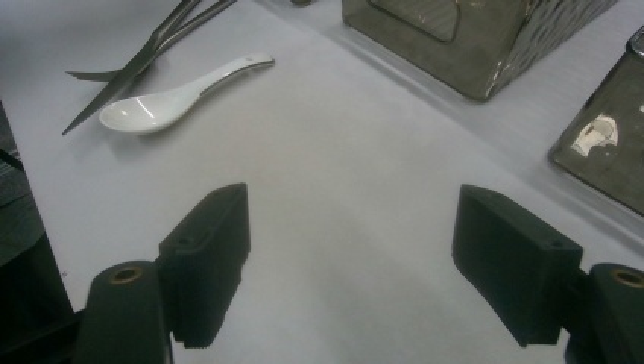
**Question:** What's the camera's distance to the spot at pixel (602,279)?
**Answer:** 2.4 inches

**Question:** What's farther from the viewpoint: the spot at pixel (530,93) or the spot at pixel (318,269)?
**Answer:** The spot at pixel (530,93)

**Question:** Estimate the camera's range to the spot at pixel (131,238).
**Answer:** 7.7 inches

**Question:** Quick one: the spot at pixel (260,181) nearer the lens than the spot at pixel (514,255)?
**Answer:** Nope

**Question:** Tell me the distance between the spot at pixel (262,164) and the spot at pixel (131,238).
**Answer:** 3.5 inches

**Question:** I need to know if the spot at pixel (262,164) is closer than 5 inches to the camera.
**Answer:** Nope

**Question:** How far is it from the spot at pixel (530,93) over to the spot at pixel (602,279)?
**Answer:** 8.4 inches

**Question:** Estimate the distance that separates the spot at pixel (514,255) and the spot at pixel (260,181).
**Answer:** 6.3 inches

